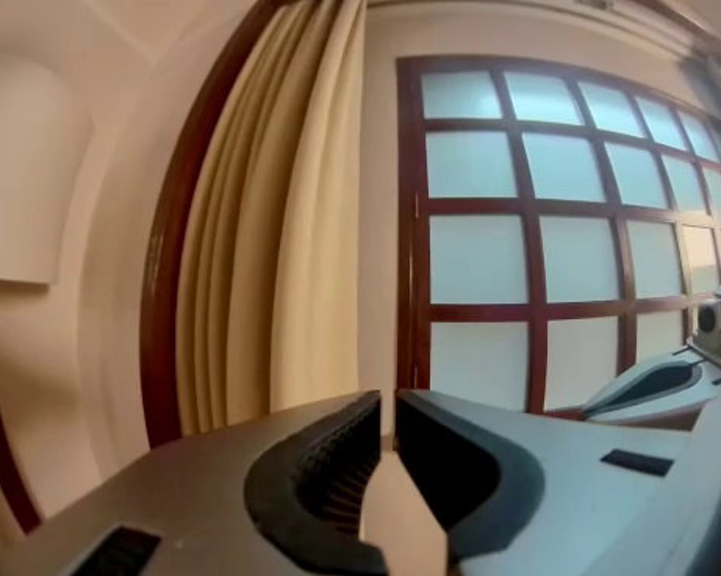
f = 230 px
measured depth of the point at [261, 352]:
12.3 inches.
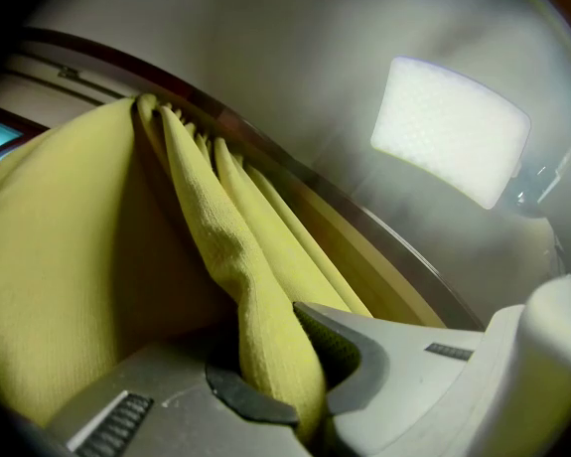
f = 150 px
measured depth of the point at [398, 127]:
11.8 inches.
